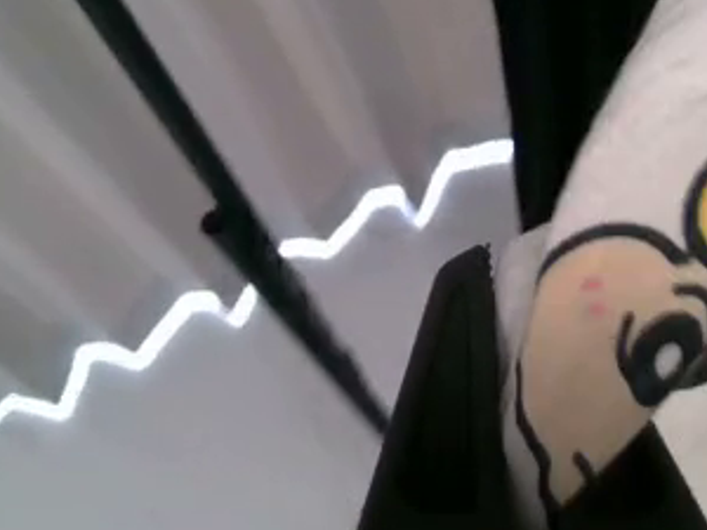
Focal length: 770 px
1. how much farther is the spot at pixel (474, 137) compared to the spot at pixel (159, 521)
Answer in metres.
0.22 metres
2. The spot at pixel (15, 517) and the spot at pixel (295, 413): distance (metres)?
0.49 metres
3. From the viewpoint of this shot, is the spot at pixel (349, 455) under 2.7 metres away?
yes
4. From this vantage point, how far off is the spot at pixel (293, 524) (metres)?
1.16 metres
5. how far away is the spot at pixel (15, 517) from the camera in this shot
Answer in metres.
1.29 metres
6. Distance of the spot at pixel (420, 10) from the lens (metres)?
1.21 metres
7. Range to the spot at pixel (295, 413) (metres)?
1.27 metres
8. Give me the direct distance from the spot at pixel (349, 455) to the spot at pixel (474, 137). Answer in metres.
0.64 metres
